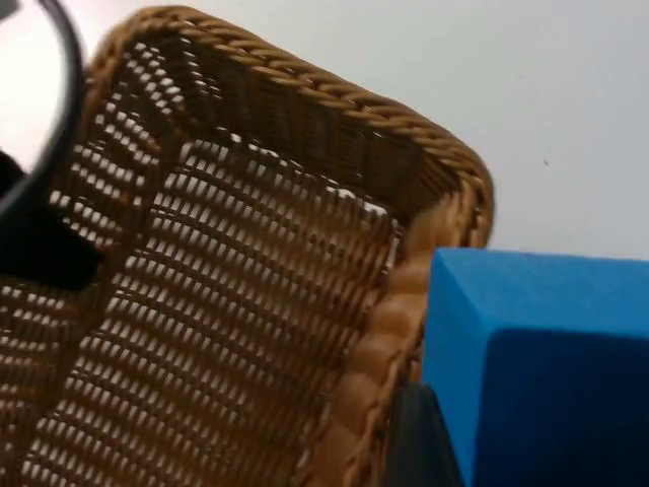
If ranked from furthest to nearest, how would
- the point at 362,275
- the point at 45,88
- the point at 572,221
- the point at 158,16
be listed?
the point at 45,88, the point at 572,221, the point at 362,275, the point at 158,16

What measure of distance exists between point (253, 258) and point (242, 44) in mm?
132

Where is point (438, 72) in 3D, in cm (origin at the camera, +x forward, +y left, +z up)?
(47.1, -8.7, 14.3)

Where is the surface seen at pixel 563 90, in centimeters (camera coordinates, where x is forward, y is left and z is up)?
(45.6, -17.5, 12.5)

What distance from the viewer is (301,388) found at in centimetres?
36.7

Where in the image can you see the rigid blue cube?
[537,366]

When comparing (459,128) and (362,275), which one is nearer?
(362,275)

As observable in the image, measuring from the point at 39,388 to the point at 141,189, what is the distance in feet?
0.444

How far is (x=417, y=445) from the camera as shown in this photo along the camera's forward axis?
0.298ft

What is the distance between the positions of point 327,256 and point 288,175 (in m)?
0.064

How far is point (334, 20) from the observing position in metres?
0.496

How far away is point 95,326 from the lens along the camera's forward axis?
1.292ft

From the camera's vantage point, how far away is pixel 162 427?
1.207ft

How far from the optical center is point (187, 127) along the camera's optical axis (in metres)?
0.404

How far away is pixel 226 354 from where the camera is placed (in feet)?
1.243

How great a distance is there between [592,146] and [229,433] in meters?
0.314

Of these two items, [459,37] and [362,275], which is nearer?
[362,275]

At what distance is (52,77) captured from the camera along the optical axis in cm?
50.8
